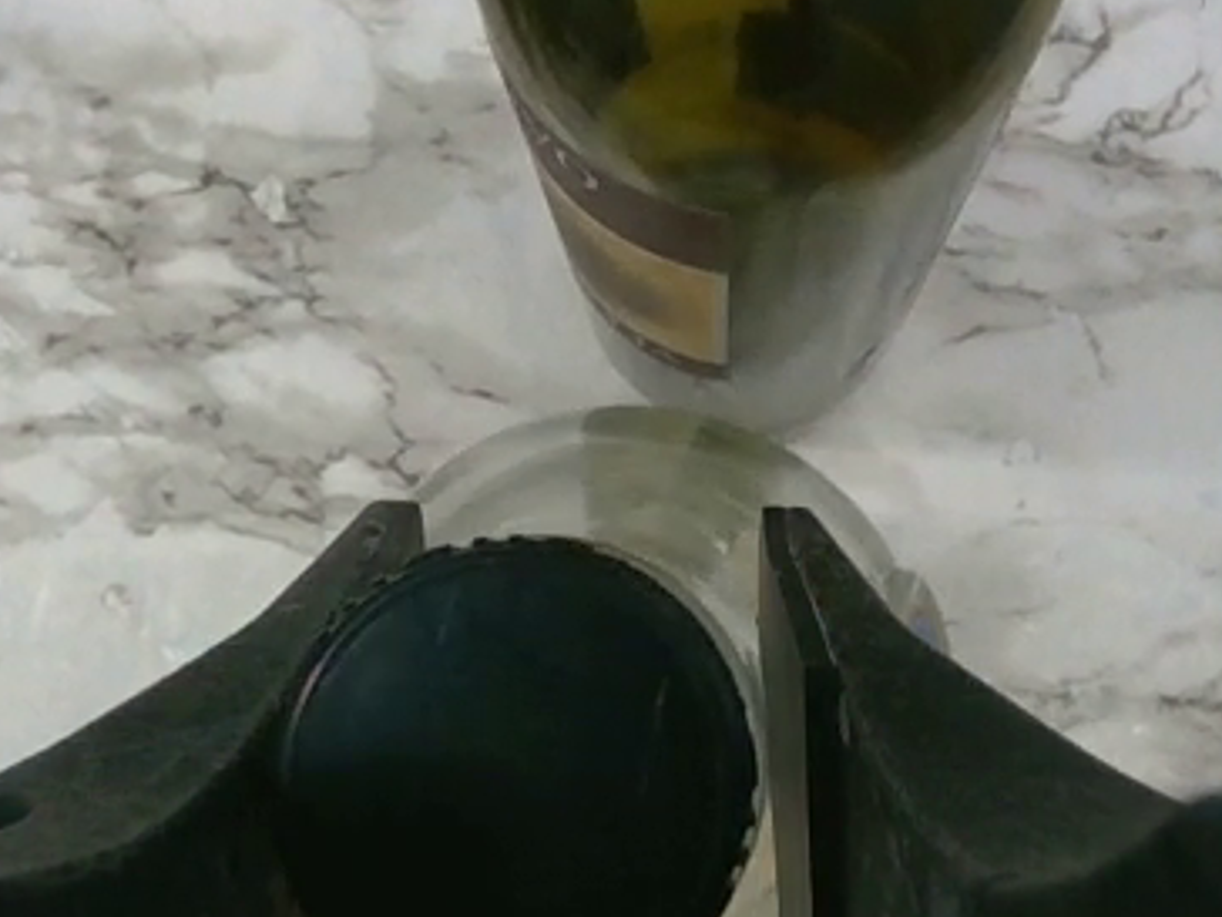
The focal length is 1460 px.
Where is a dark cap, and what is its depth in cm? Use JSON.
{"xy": [515, 764], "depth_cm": 8.3}
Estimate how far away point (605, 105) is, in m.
0.17
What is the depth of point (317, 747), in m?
0.09
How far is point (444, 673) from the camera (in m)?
0.09
